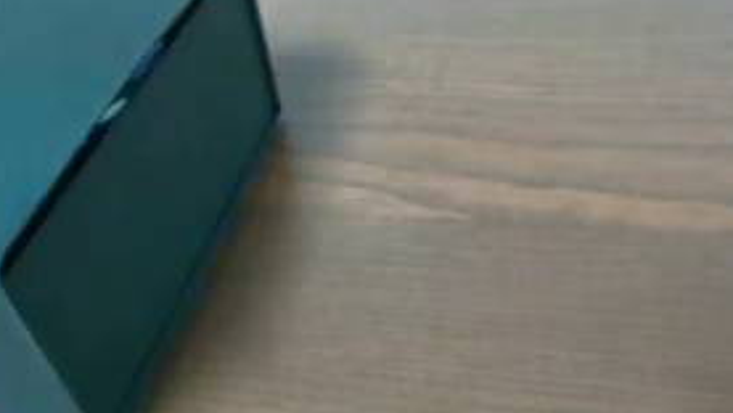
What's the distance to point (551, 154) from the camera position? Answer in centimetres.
35.2
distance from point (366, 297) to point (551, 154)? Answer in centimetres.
10.3
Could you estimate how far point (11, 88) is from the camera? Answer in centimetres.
27.1
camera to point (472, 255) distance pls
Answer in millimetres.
317
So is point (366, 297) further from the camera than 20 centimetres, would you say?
yes
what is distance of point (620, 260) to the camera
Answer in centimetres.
30.5
